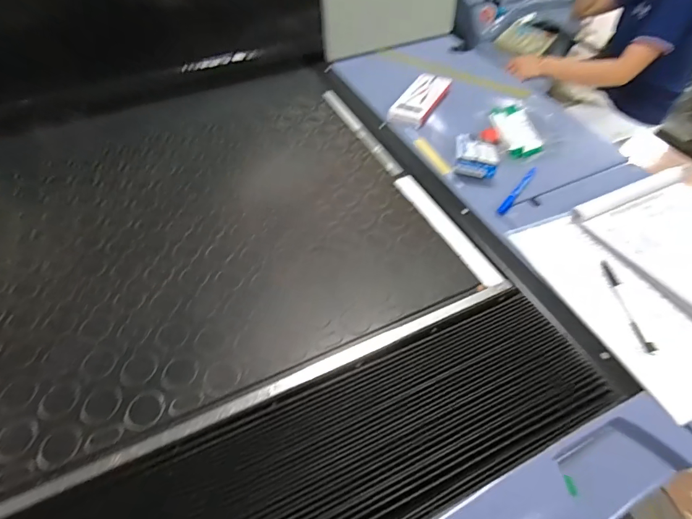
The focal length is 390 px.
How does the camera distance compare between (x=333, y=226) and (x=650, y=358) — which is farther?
(x=333, y=226)

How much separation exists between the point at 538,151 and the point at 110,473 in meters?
0.809

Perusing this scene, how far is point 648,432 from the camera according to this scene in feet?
1.386

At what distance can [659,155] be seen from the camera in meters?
1.178

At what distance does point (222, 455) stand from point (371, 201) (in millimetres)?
424

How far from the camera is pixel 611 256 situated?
0.556m

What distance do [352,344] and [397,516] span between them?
0.608 ft

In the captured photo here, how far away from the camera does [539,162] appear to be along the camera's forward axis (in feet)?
2.320

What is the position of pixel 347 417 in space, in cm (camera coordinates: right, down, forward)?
(0.2, 17.9, 44.4)

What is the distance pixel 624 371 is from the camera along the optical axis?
45.7cm

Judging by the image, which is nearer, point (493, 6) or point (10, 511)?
point (10, 511)

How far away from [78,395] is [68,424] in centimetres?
3.3

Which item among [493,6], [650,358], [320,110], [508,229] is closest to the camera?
[650,358]

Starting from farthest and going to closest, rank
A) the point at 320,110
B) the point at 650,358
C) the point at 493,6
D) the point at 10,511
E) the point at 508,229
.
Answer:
1. the point at 493,6
2. the point at 320,110
3. the point at 508,229
4. the point at 650,358
5. the point at 10,511

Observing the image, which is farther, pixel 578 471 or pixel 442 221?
pixel 442 221

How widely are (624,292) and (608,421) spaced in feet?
0.592

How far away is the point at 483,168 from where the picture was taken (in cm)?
64.4

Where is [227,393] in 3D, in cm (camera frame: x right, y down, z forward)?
(-13.7, 15.5, 45.3)

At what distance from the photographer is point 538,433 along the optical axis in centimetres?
42.2

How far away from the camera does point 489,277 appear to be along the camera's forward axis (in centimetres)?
54.9

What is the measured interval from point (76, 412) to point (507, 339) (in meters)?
0.517

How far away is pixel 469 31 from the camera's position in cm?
138.5

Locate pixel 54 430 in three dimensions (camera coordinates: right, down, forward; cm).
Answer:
(-32.0, 18.8, 42.9)
